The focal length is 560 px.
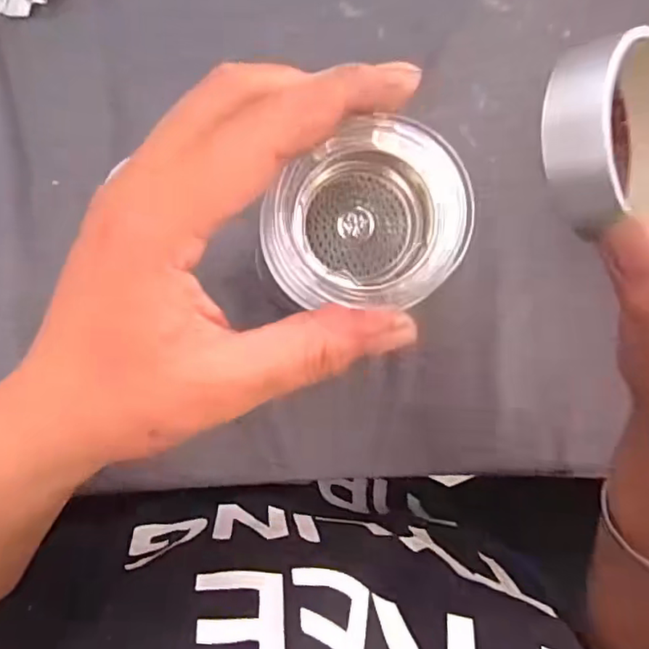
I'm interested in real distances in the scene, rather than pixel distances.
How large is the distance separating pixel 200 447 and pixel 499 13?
32.4 centimetres

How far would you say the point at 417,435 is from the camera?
36.8cm

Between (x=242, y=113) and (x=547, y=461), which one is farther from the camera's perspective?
(x=547, y=461)

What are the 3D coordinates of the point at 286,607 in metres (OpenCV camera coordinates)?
(-0.018, 0.117, 0.237)

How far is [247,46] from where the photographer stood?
1.160ft

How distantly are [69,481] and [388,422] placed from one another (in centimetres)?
22.2

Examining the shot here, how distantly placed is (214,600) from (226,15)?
0.339 meters

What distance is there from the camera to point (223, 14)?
35.2 centimetres

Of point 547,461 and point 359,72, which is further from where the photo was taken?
point 547,461

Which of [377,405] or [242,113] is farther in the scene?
[377,405]

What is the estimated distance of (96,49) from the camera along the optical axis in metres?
0.329

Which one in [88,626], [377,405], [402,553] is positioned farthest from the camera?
[377,405]

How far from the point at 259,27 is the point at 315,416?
0.252 m

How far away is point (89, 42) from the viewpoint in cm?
32.8

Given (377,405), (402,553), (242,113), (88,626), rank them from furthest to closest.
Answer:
(377,405) > (402,553) > (88,626) > (242,113)

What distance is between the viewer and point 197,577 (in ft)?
0.812

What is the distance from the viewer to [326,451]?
0.362m

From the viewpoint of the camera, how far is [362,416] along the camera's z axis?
36.2cm

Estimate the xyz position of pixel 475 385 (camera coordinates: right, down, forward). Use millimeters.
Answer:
(90, 37, 369)

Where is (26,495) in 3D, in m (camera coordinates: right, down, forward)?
(-0.103, 0.059, 0.182)

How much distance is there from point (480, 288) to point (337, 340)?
21.5 centimetres

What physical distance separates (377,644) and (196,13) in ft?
1.200

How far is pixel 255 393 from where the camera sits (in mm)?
169
